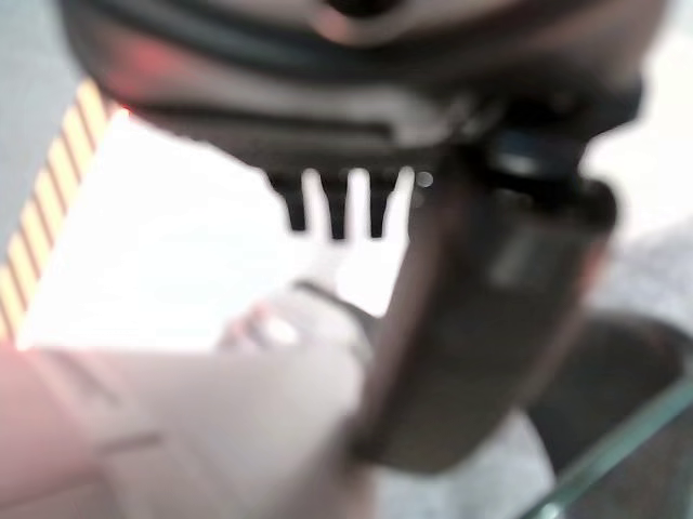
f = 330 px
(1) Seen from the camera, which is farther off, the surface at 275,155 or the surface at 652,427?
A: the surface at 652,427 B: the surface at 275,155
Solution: A
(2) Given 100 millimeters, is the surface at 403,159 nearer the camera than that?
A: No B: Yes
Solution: B
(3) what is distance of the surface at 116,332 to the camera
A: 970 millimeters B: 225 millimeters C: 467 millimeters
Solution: C
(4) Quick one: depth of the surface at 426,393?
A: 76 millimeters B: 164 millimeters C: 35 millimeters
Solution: A
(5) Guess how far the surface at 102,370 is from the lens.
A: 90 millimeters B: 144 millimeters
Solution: A
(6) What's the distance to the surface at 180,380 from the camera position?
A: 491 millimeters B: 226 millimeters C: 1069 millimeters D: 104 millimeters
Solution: D
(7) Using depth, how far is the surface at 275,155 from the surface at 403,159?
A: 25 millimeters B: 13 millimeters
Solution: A
